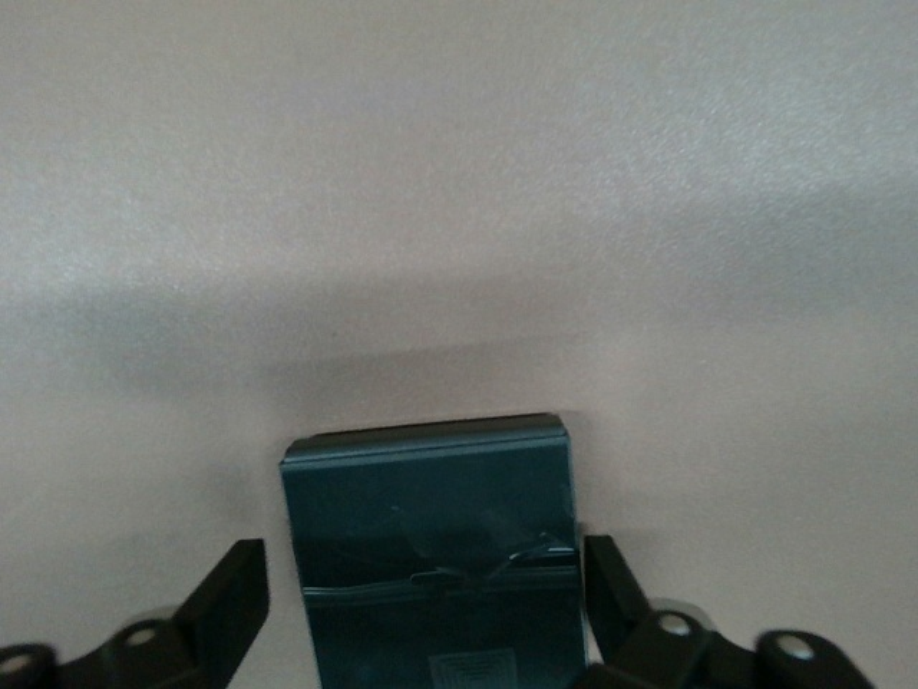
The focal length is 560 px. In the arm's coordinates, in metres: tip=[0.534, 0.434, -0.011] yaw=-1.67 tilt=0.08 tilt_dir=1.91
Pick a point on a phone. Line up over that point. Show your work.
Phone: at (431, 553)
Going straight down, the gripper lands at: (425, 548)
Offset right in the image: about 0.005 m
Offset up in the image: about 0.014 m
Image right, in the arm's axes = (cos(yaw), sin(yaw)) = (cos(-1.67), sin(-1.67)) = (-0.099, -0.995)
Image up, in the arm's axes = (-sin(yaw), cos(yaw)) = (0.995, -0.099)
Move = offset right * image right + offset up * image up = 0.005 * (-0.099, -0.995) + 0.014 * (0.995, -0.099) = (0.013, -0.006) m
New position = tip + move = (0.534, 0.434) + (0.013, -0.006) = (0.547, 0.428) m
Length of the move = sqrt(0.013^2 + (-0.006)^2) = 0.014 m
Lined up already (within 0.02 m)? 0.014 < 0.02, so yes
